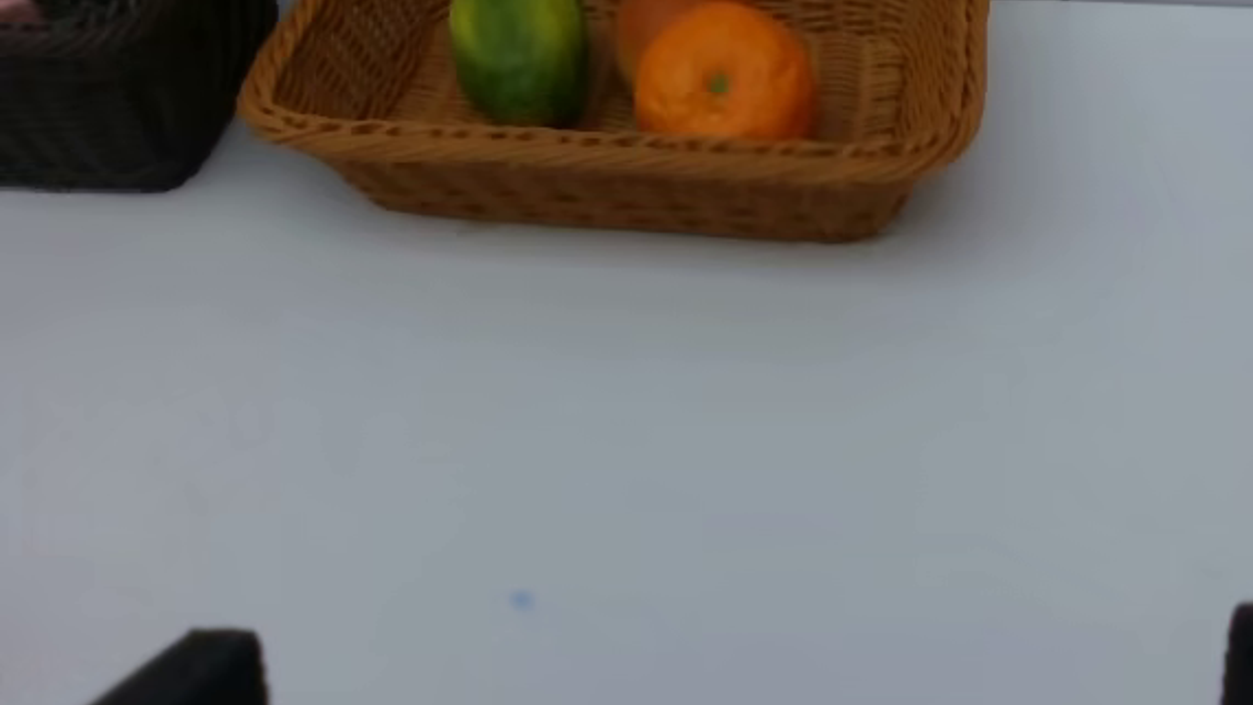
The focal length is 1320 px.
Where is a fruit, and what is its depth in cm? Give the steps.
Position in the image: (518, 31)
Opposite edges: (453, 43), (587, 43)
Apparent size = 587 − 453 = 134 px
Physical size ≈ 5.7 cm
Distance = focal length × physical size / apparent size = 1320 × 5.7 / 134 = 56.1 cm
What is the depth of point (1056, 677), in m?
0.41
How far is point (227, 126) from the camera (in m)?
0.63
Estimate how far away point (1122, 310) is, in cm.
51.8
